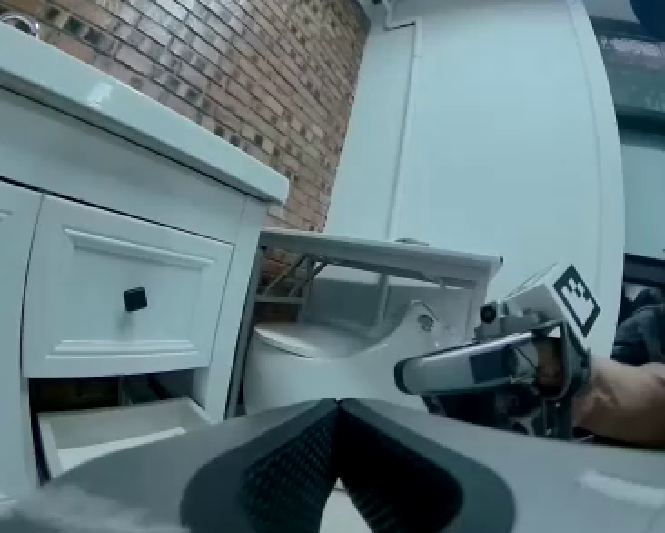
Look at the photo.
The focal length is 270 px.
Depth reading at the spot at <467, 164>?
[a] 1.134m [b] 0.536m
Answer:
a
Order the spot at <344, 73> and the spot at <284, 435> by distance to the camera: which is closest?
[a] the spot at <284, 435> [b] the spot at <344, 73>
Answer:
a
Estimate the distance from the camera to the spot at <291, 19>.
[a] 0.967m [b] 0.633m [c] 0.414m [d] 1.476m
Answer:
a
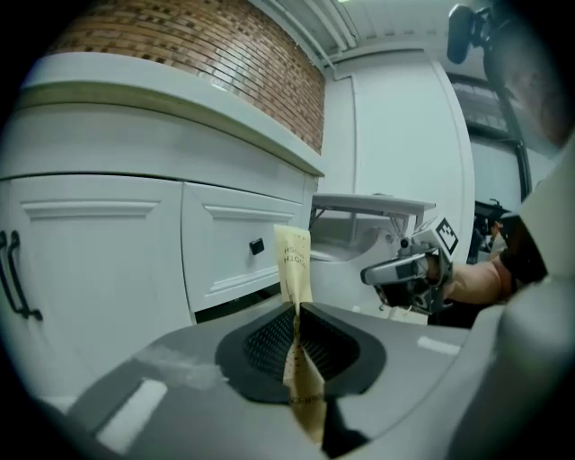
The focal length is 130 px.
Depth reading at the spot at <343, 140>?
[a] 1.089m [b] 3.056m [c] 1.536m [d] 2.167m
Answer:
a
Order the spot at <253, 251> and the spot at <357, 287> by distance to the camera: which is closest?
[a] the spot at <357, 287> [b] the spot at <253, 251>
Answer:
b
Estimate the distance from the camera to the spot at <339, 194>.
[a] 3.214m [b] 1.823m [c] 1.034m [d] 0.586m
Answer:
d
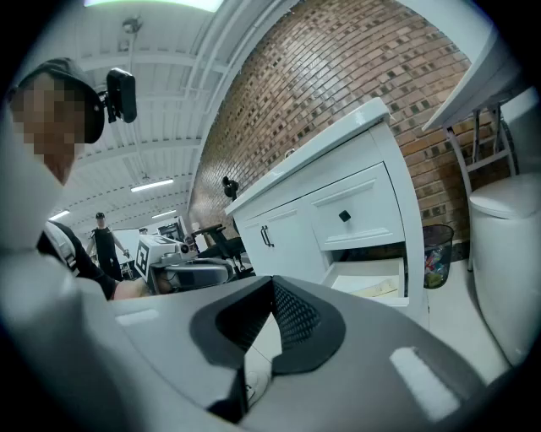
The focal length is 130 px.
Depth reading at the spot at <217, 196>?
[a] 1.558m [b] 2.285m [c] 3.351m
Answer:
b
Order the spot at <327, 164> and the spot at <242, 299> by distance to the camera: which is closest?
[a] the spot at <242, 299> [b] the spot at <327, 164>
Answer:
a
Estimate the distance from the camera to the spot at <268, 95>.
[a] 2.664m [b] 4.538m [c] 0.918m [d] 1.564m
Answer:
c
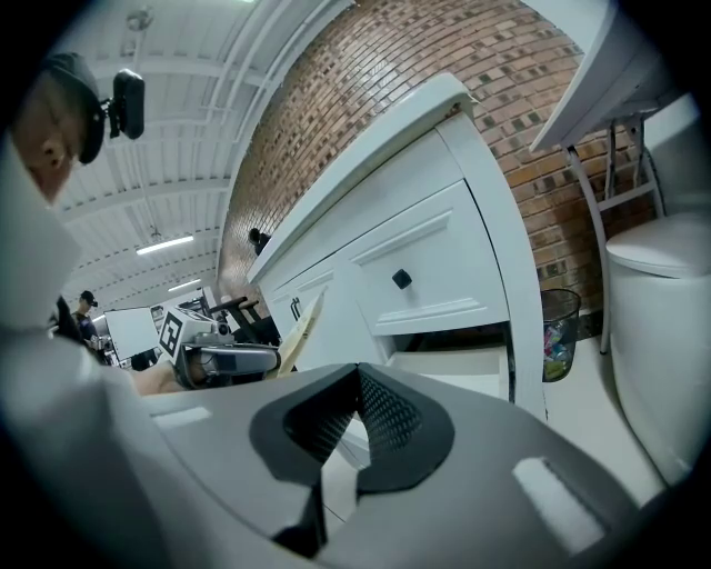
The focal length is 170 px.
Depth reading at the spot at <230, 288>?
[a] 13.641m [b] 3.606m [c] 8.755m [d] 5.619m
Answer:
b
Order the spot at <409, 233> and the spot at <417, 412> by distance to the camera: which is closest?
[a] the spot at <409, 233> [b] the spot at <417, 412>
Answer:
b
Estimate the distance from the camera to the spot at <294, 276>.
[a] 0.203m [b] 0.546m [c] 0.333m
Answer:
b
